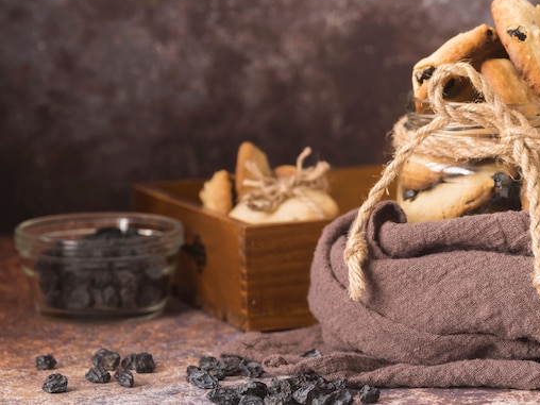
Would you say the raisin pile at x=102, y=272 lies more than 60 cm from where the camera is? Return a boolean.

true

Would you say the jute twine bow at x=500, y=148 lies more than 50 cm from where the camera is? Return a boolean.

true

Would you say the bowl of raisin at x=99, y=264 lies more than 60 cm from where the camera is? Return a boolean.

true

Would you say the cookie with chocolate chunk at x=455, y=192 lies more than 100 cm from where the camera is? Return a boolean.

false

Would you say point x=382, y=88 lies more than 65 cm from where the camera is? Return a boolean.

true

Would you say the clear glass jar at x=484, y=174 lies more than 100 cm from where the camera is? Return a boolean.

false

